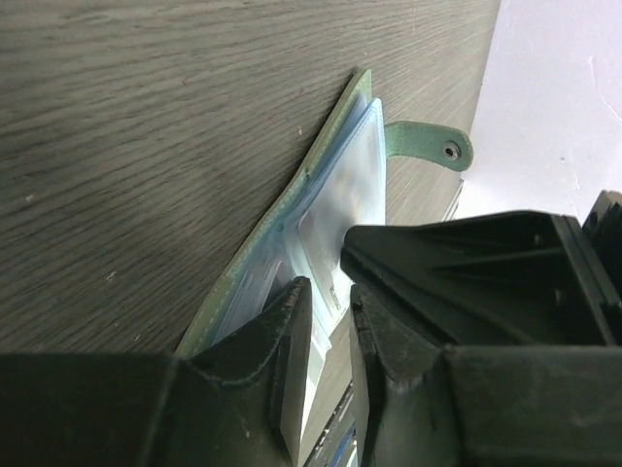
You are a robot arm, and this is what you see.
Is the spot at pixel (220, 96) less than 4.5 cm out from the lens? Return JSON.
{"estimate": false}
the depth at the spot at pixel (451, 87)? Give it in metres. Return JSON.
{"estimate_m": 0.356}
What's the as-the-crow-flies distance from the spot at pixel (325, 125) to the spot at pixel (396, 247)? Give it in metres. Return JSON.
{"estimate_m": 0.053}
